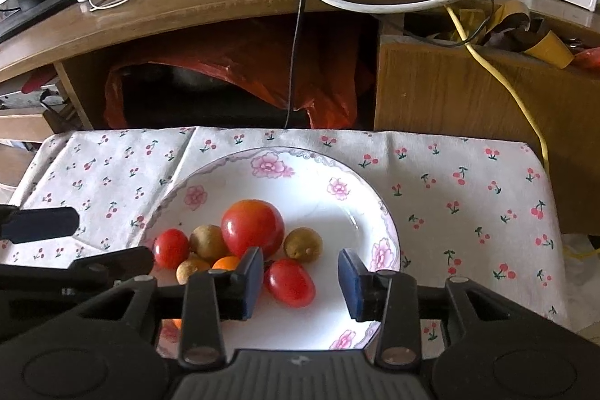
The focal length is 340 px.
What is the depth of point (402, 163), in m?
0.275
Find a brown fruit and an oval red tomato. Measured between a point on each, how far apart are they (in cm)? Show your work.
Brown fruit: at (302, 244), depth ≈ 21.2 cm
Oval red tomato: at (172, 244), depth ≈ 21.7 cm
Difference across the image ≈ 8.9 cm
Depth difference = 21.7 − 21.2 = 0.5 cm
Distance = √(difference across the image² + depth difference²) = √(8.9² + 0.5²) = 8.9 cm
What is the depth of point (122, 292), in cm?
7.8
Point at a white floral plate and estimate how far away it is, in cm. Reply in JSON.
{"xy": [317, 193], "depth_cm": 25.2}
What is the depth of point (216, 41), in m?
0.385
